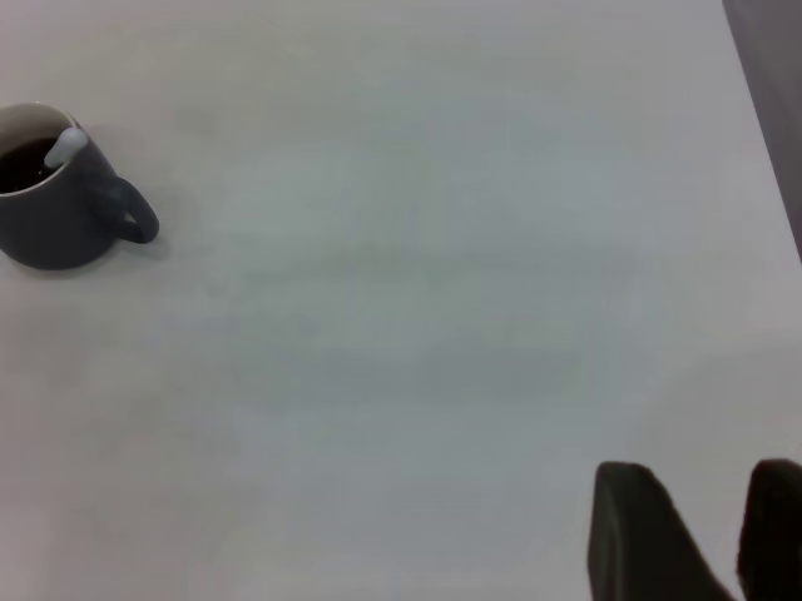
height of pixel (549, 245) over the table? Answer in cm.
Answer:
Its height is 0.0 cm.
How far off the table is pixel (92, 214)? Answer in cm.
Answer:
It's 3.3 cm up.
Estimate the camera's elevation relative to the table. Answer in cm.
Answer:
The camera is at 47.2 cm.
